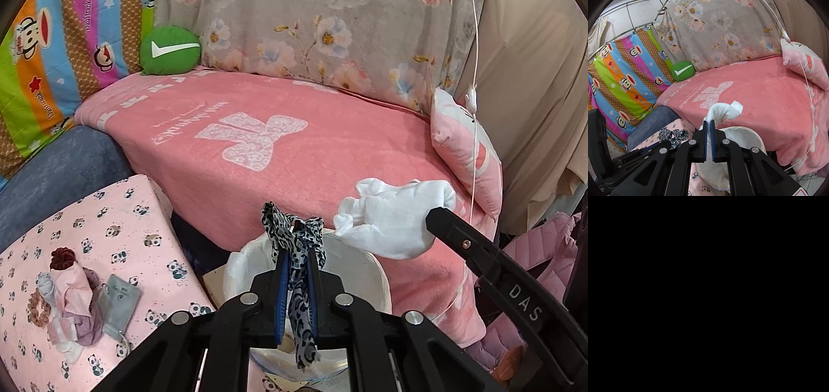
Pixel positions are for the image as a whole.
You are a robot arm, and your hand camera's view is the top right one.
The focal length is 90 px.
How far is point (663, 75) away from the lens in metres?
1.17

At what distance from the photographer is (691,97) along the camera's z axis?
2.291ft

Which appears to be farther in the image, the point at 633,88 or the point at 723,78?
the point at 633,88

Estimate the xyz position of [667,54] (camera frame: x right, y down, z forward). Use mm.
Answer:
(-615, -695, 1168)

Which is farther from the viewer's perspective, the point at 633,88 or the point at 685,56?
the point at 685,56

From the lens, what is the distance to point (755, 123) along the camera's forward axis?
0.978 ft

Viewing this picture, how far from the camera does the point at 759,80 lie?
18.30 inches

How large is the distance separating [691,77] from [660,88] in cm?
46.3

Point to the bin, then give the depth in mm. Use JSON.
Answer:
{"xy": [746, 135], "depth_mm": 341}

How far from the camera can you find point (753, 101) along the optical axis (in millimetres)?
378

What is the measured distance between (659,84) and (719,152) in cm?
129.4

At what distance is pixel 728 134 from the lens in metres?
0.37

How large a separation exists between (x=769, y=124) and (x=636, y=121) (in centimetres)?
130.3

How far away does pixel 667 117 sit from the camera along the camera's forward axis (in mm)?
867

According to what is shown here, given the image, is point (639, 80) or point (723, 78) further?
point (639, 80)

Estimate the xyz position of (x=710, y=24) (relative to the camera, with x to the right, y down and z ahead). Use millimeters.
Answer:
(13, -730, 665)

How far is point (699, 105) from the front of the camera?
54.4cm

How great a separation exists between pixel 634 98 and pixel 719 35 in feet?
3.84
